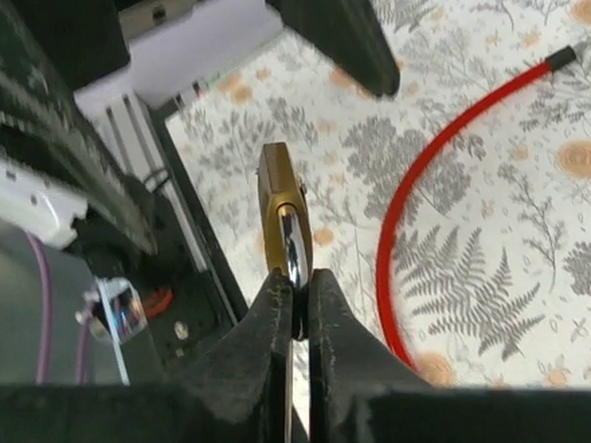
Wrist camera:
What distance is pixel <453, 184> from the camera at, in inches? ~21.8 inches
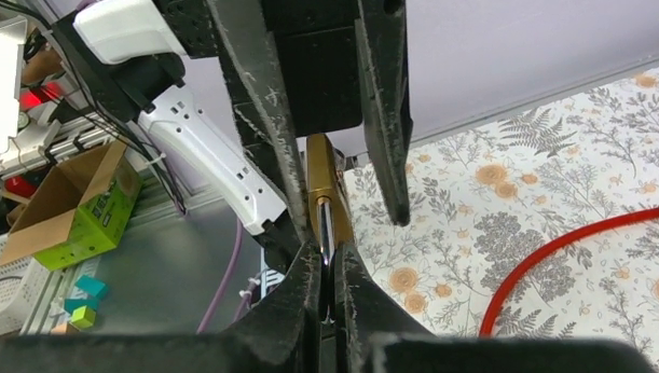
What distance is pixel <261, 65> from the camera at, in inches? ~6.7 inches
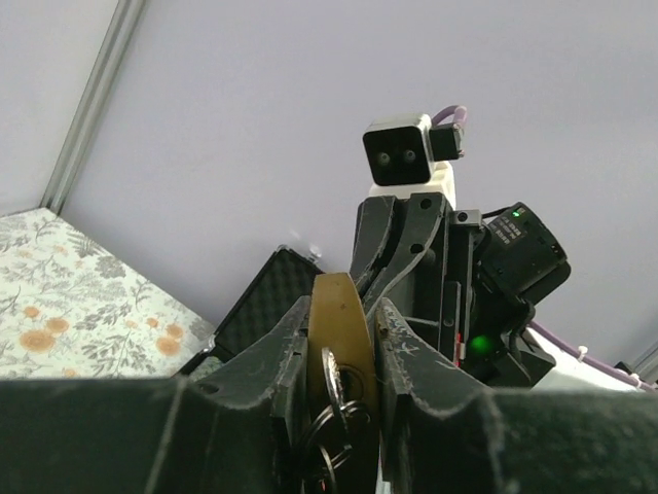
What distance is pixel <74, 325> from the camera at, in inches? ~26.2 inches
